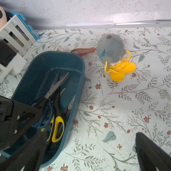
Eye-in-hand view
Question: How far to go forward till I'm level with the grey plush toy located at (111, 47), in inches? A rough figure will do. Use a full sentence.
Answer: Looking down the gripper's axis, the fingertips are behind the grey plush toy located at (111, 47) by 8 inches.

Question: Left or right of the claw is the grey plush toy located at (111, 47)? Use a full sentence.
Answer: To reach the grey plush toy located at (111, 47), the hand has to go right.

